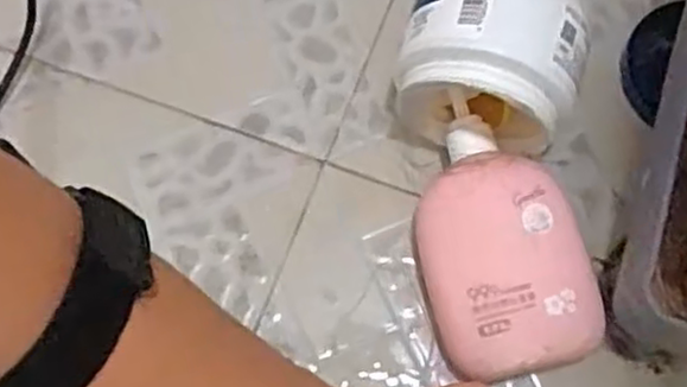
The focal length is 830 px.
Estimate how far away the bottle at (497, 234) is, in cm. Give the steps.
Edge pixels: (456, 87), (534, 372)
Real span ≈ 16.3 cm
Apparent span = √((534 − 456)² + (372 − 87)²) = 295 px
Distance from the camera = focal length × real span / apparent span = 830 × 16.3 / 295 = 45.9 cm
